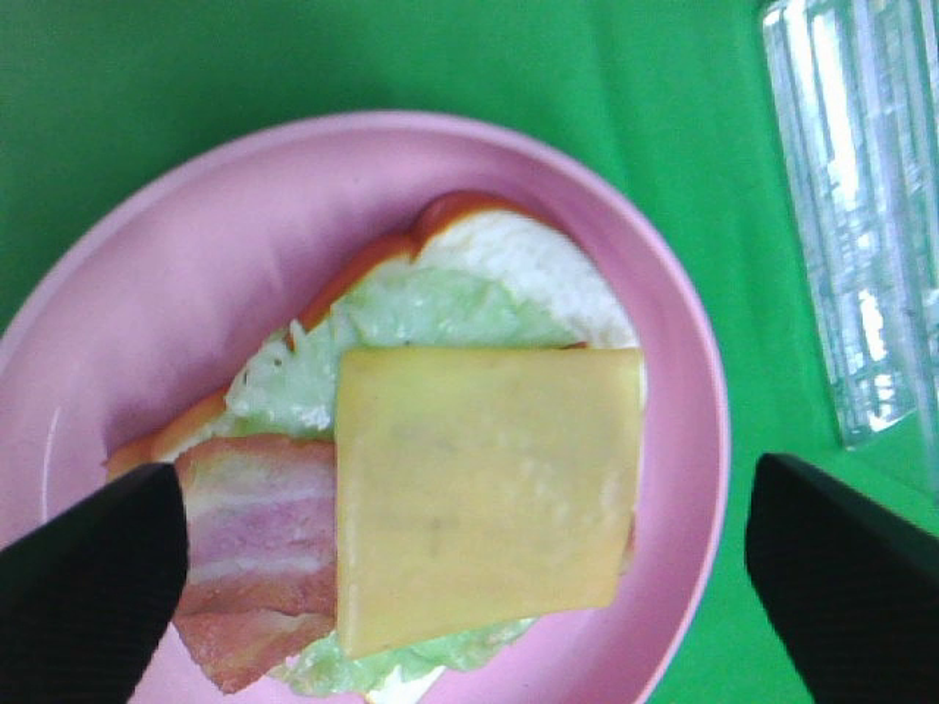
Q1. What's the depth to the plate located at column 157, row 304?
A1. 17.9 centimetres

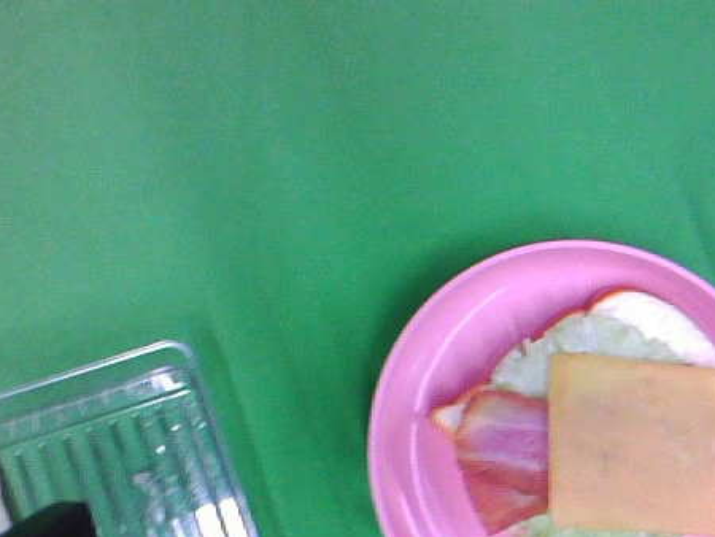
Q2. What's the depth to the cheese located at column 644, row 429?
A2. 36.4 centimetres

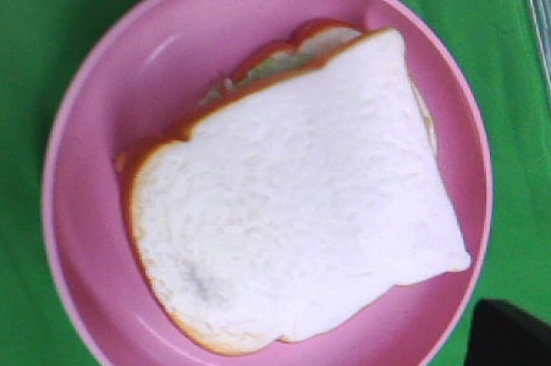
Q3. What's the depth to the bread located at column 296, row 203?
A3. 24.6 centimetres

